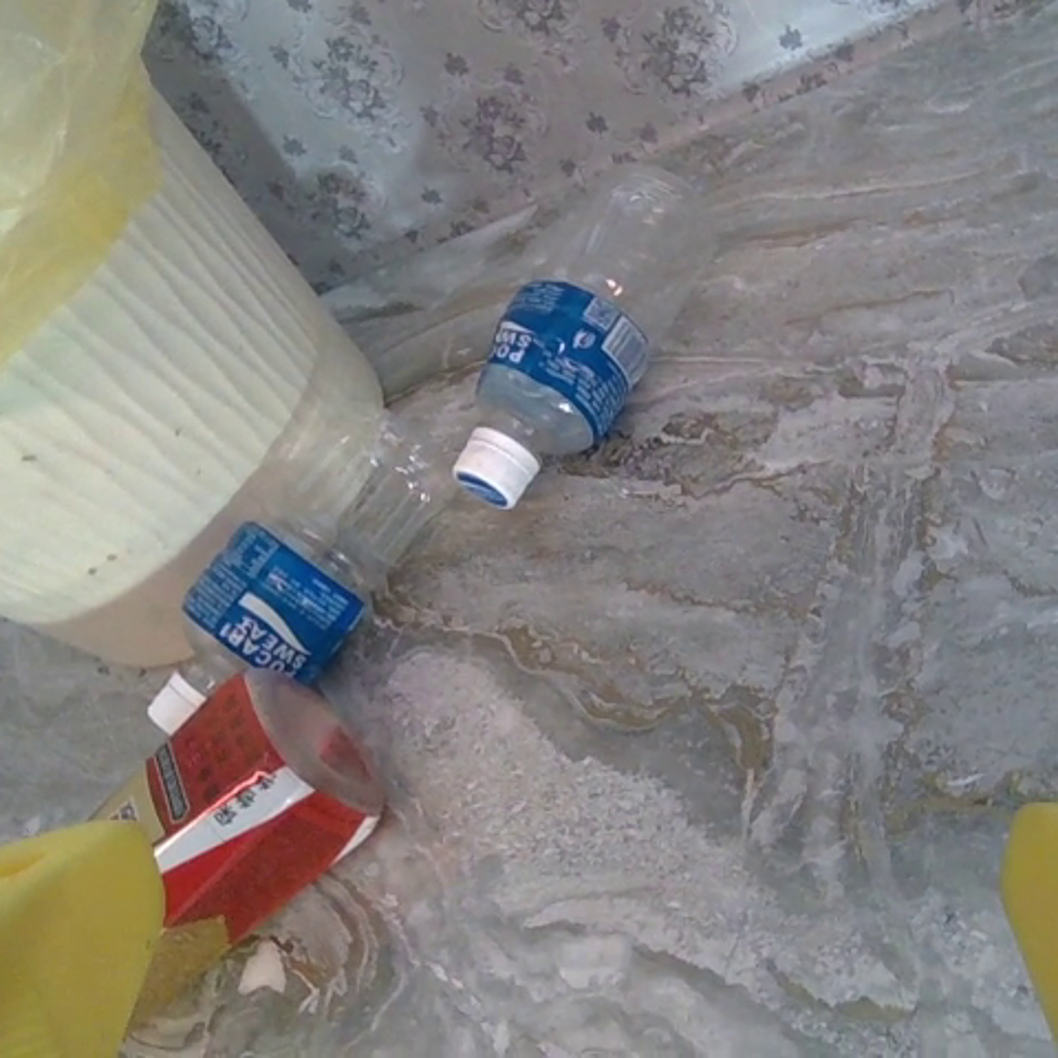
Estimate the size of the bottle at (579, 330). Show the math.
Physical size ≈ 16.5 cm
Endpoints: (485, 499), (667, 174)
Size in pixels = √((667 - 485)² + (499 - 174)²) = 372 px
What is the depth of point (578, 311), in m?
0.349
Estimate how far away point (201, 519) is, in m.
0.369
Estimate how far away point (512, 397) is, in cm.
35.1
